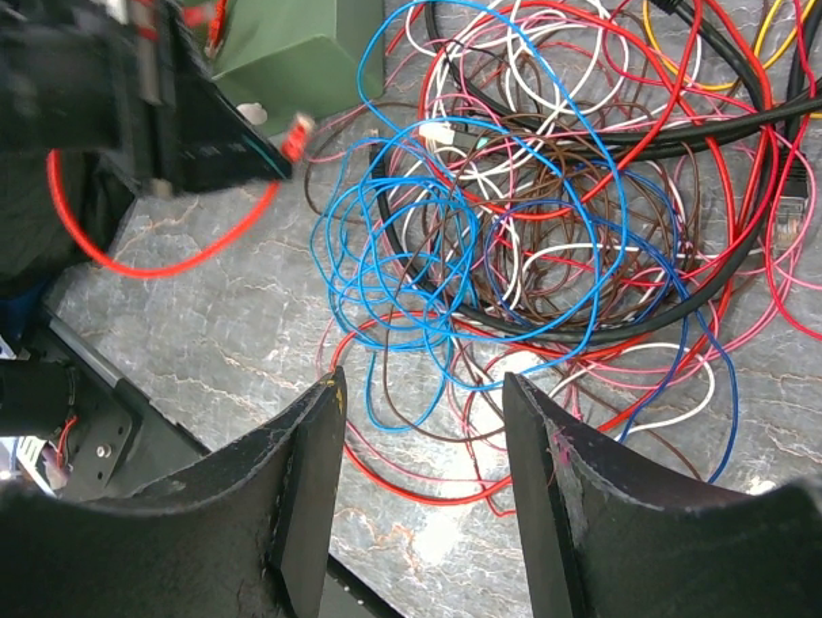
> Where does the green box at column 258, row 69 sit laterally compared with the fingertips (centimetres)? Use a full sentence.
Centering the tool tip on the green box at column 258, row 69 calls for a sideways translation of 10.7 cm to the left.
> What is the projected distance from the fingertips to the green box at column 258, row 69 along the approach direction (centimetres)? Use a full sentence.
Depth-wise, along the approach, the green box at column 258, row 69 lies in front of the fingers by 25.5 cm.
